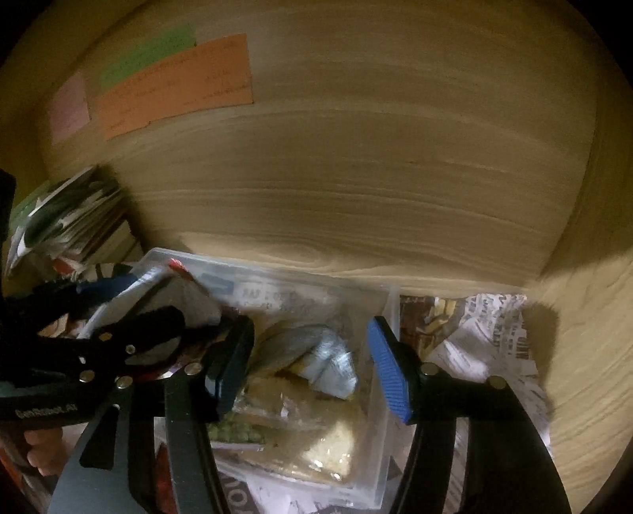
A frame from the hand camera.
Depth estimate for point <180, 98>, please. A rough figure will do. The range from the camera to point <180, 98> is 156 mm.
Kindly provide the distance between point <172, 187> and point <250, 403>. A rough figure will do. Measured point to point, point <172, 187> and point <250, 403> are 222 mm apart.
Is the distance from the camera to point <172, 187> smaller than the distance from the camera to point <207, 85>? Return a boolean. false
